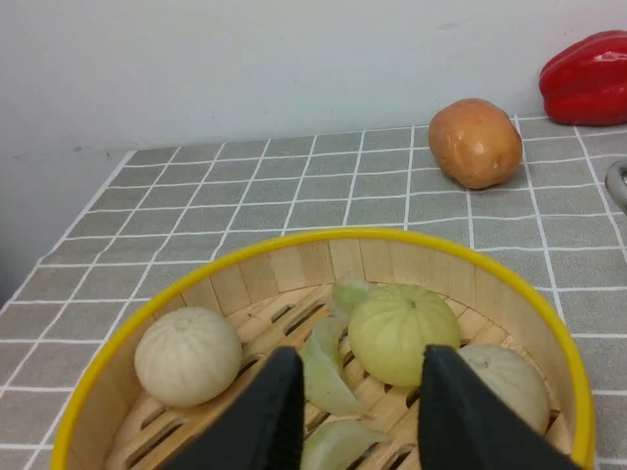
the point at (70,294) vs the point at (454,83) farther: the point at (454,83)
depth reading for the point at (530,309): 252 mm
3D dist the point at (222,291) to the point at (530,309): 150 mm
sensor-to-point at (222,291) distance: 304 mm
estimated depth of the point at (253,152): 432 mm
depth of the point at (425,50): 405 mm
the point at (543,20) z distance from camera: 383 mm
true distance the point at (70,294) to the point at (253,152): 161 mm
